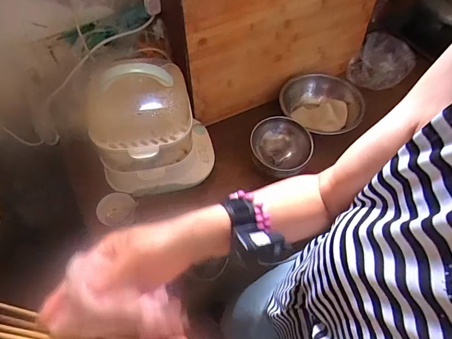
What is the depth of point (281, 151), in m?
0.78
